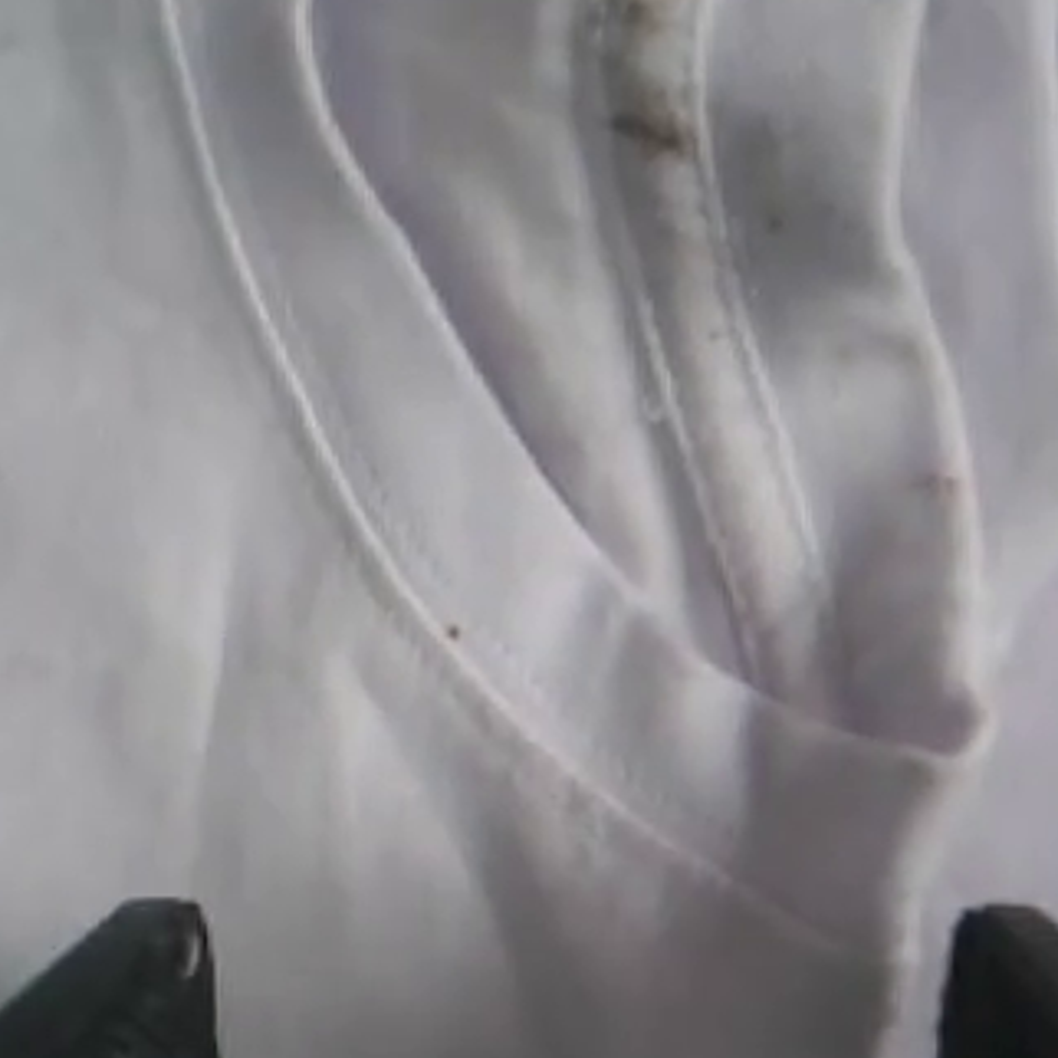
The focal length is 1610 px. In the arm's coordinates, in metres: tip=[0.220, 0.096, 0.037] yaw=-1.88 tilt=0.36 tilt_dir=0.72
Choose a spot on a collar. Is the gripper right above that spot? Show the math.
Collar: at (520, 714)
Where the gripper would land: (686, 836)
Error right in the picture ≈ -0.017 m
Error up in the picture ≈ 0.010 m
Picture right, in the arm's axes = (cos(yaw), sin(yaw)) = (cos(-1.88), sin(-1.88)) = (-0.304, -0.953)
Picture up, in the arm's axes = (-sin(yaw), cos(yaw)) = (0.953, -0.304)
Move = error right * picture right + error up * picture up = -0.017 * (-0.304, -0.953) + 0.010 * (0.953, -0.304) = (0.015, 0.013) m
Goal = tip + move = (0.220, 0.096) + (0.015, 0.013) = (0.235, 0.109) m
Distance to move = sqrt(0.015^2 + 0.013^2) = 0.01985 m
Lined up (within 0.02 m)? 0.01985 < 0.02, so yes
